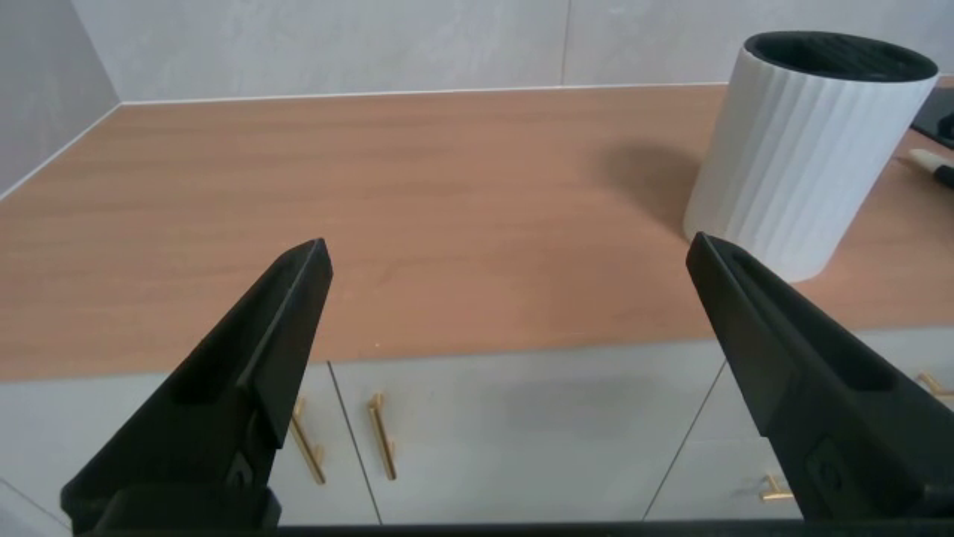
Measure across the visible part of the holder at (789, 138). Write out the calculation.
Physical size ≈ 14.1 cm
Endpoints: (723, 108), (877, 178)
Size in the image = √((877 - 723)² + (178 - 108)²) = 169 px
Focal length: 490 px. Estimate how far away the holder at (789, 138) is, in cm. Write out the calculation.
Depth = focal length × physical size / size in the image = 490 × 14.1 / 169 = 40.9 cm
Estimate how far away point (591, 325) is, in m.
0.441
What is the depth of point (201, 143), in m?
0.715
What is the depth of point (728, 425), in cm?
60.8
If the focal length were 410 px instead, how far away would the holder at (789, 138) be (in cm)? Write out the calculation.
Depth = focal length × physical size / size in the image = 410 × 14.1 / 169 = 34.2 cm
